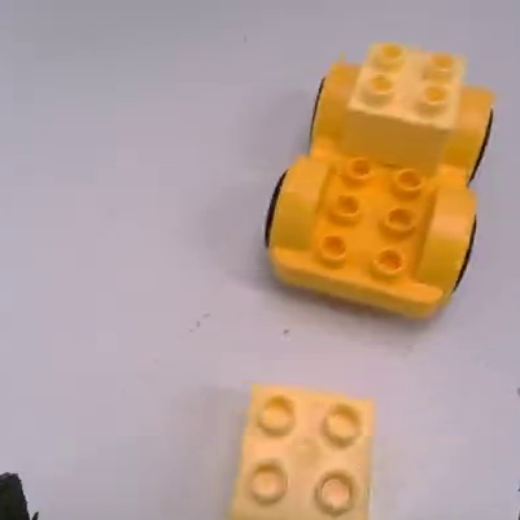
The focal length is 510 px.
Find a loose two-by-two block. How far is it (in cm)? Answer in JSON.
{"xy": [301, 498], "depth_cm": 11.8}
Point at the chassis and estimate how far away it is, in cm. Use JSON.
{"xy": [372, 221], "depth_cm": 15.4}
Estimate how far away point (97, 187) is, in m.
0.19
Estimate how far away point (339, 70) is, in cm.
17.0
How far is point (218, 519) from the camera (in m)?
0.14
